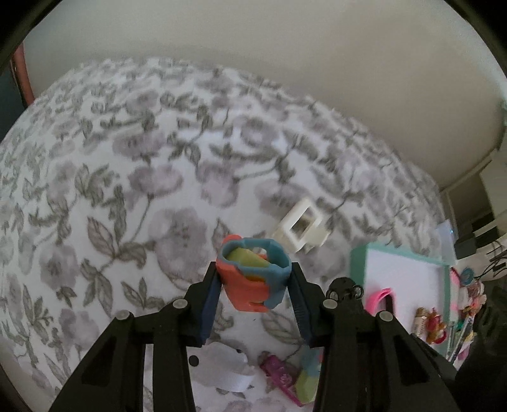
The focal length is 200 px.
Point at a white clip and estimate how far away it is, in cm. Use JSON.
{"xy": [305, 230], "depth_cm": 20.1}
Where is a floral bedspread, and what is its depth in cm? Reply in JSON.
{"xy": [129, 170], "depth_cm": 19.9}
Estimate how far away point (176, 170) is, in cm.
21.5
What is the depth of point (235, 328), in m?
0.17
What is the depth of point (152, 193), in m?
0.20
